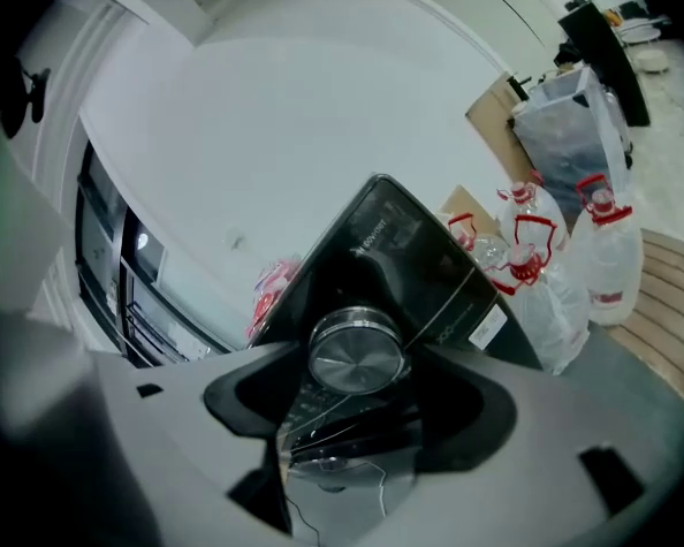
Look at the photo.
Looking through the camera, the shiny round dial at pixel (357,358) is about 10.6 centimeters away.
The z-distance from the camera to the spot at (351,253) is 10.3 centimeters.
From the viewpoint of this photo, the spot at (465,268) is 10.4 centimeters away.
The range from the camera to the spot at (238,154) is 69.9 centimeters.
